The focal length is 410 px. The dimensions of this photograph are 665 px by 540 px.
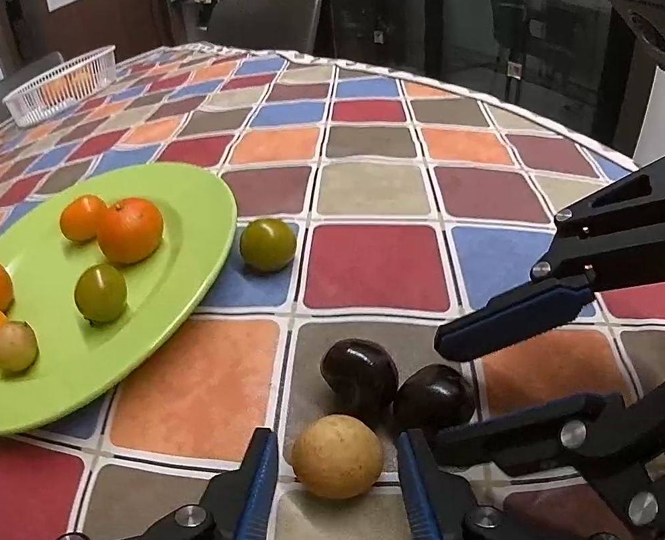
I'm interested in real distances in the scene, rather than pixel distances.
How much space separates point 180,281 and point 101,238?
0.211 ft

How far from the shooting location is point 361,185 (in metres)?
0.267

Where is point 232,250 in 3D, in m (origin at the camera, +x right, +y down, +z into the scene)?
(-0.055, -0.012, 0.224)

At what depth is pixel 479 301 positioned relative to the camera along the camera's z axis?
0.185 metres

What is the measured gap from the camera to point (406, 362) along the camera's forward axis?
6.38 inches

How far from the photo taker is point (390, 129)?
33.7cm

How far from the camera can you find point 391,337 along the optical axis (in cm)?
17.2

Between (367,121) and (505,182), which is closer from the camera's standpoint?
(505,182)

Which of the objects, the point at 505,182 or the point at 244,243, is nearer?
the point at 244,243

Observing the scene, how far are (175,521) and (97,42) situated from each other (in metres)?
2.512

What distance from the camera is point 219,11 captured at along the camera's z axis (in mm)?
758

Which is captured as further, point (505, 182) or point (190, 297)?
point (505, 182)

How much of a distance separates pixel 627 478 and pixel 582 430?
18 millimetres

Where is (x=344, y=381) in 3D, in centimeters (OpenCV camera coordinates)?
(0.4, 3.8, 13.6)

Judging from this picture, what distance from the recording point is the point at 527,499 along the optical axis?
11.4 cm

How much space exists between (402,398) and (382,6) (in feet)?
5.759

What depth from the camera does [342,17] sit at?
1.657m

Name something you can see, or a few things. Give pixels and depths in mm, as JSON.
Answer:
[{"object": "loose green fruit", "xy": [267, 243], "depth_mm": 198}, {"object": "green plate", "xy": [27, 389], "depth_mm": 147}, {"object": "pale fruit", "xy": [15, 346], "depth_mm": 155}, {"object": "white basket", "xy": [64, 84], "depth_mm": 582}, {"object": "tan round fruit", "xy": [337, 455], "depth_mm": 112}]
